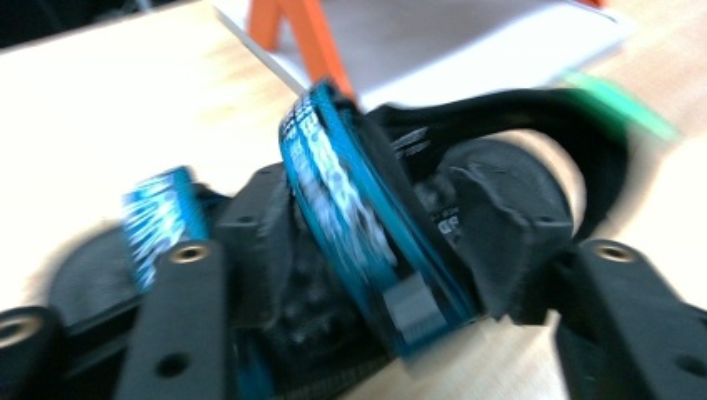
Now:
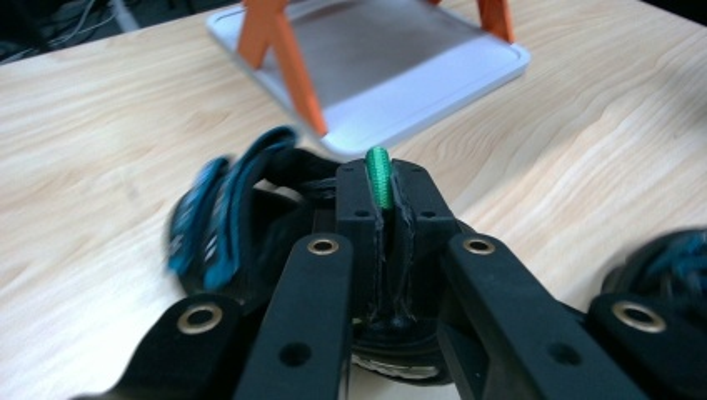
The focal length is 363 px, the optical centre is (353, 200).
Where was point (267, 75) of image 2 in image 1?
[285, 58]
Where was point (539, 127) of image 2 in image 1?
[655, 114]
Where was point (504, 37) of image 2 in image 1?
[592, 2]
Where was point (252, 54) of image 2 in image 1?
[265, 32]
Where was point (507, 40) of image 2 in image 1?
[597, 5]
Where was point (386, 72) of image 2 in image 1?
[436, 49]
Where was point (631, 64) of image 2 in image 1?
out of view
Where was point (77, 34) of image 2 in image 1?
hidden
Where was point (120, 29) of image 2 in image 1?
hidden
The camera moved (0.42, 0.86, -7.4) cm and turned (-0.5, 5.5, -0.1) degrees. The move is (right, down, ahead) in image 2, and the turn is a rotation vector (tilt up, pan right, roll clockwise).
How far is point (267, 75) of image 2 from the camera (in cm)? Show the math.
In image 1: (285, 58)
Lens distortion: small
Corrected for the turn = (285, 58) rotated by (0.5, -5.5, 0.1) degrees = (248, 51)
Disparity in y = 51 - 75 = -24 px
Pixels from centre = 51 - 200 = -149 px
Depth = (focal length * move down - pixels from centre * move ahead) / disparity = (363 * 0.86 - (-149) * (-7.4)) / (-24) = (312.18 - 1102.6) / (-24) = -790.42 / (-24) = 32.9 cm
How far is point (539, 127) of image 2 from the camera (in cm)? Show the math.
In image 1: (655, 114)
Lens distortion: small
Corrected for the turn = (655, 114) rotated by (0.5, -5.5, 0.1) degrees = (601, 117)
Disparity in x = 601 - 539 = 62 px
Pixels from centre = 601 - 353 = 248 px
Depth = (focal length * move right - pixels from centre * move ahead) / disparity = (363 * 0.42 - 248 * (-7.4)) / 62 = (152.46 - (-1835.2)) / 62 = 1987.66 / 62 = 32.1 cm
